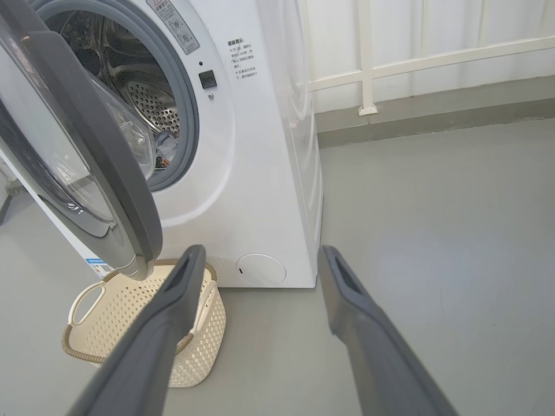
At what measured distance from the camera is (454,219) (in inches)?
28.09

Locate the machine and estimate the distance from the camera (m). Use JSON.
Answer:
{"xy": [258, 174], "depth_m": 0.461}

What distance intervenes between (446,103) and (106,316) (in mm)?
1337

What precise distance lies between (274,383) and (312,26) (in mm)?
1164

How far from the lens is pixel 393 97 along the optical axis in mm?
1243

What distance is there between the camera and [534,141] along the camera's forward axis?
0.922m

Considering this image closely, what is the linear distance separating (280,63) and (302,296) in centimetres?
45.3

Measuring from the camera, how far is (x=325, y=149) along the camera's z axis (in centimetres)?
122.2

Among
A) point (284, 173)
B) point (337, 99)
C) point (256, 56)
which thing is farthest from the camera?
point (337, 99)

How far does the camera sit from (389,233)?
0.722 m

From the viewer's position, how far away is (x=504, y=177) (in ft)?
2.639

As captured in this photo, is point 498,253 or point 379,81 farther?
point 379,81

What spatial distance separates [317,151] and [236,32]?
47.7cm

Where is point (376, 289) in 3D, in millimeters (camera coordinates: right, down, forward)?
(202, 168, 591)

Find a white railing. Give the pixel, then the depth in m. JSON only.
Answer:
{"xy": [461, 52], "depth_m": 1.067}

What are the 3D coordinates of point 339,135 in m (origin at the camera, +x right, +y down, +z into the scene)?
(0.251, -0.294, 1.173)

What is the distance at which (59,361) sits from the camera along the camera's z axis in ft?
1.943

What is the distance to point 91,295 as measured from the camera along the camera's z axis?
0.798 m

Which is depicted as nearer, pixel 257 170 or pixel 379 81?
pixel 257 170
